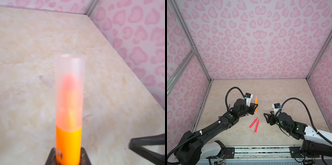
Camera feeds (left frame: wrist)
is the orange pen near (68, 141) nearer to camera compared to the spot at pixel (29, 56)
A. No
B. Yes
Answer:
B.
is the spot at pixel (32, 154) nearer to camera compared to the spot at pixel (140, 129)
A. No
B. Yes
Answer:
B.
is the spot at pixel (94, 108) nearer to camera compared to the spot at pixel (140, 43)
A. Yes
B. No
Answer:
A.
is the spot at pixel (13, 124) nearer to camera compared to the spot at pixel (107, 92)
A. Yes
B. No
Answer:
A.
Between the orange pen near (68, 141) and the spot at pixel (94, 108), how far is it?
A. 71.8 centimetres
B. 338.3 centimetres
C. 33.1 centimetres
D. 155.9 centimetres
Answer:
C.
